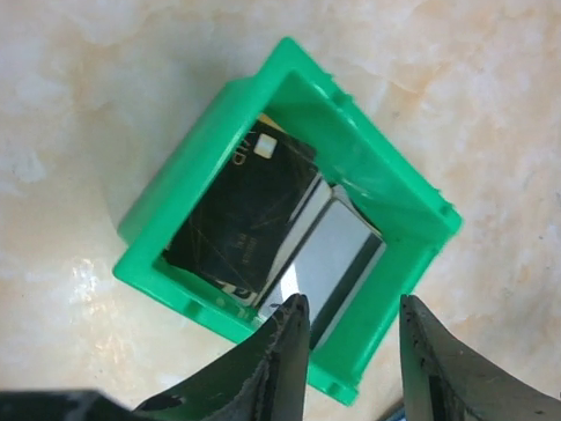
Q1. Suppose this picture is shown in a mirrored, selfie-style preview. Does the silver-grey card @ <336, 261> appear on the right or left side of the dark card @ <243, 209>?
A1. left

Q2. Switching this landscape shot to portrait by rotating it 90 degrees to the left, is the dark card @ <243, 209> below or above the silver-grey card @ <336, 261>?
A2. below

